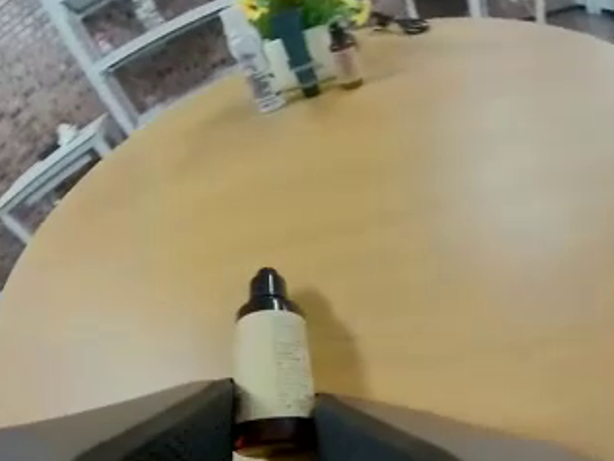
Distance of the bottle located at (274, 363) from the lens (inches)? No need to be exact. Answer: about 4 in
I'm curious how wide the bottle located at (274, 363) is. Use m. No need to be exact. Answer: about 0.03 m
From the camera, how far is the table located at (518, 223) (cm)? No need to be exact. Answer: about 13 cm
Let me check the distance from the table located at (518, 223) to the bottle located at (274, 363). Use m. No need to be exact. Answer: about 0.15 m
